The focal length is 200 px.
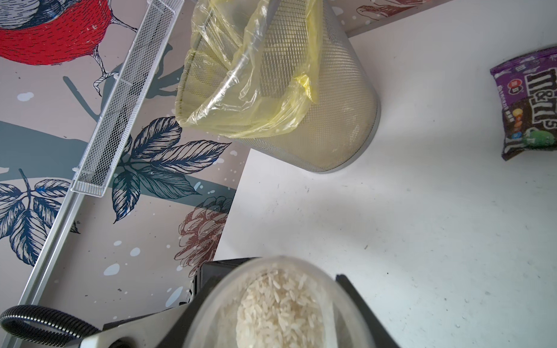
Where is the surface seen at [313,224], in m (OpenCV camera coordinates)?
(0.072, 0.096, 0.414)

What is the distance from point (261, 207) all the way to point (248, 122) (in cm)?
34.9

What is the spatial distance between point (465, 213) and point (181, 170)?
2.114 ft

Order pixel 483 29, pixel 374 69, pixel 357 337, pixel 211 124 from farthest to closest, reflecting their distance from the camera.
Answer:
pixel 374 69, pixel 483 29, pixel 211 124, pixel 357 337

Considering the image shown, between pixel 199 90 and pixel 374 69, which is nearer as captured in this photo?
pixel 199 90

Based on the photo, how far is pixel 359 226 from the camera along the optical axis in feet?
1.142

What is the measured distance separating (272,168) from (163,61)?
1.315 ft

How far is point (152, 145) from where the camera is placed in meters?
0.556

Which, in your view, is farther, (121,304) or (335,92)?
(121,304)

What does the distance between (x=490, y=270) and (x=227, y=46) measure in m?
0.490

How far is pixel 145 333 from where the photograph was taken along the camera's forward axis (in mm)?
140

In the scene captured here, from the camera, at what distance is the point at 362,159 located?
377 mm

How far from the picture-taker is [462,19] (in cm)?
32.1

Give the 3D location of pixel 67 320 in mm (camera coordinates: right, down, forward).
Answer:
(-140, 90, 134)

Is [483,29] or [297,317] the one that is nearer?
[297,317]

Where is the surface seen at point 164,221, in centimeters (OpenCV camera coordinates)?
(-34.3, 13.2, 60.5)

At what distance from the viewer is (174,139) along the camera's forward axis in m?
0.588

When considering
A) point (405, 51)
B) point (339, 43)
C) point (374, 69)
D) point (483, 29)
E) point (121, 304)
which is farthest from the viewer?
point (121, 304)

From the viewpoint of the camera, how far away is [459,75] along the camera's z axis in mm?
303

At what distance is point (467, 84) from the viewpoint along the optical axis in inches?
11.52

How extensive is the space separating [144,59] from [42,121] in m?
0.242

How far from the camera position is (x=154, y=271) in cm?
61.2

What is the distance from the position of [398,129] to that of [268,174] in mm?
327
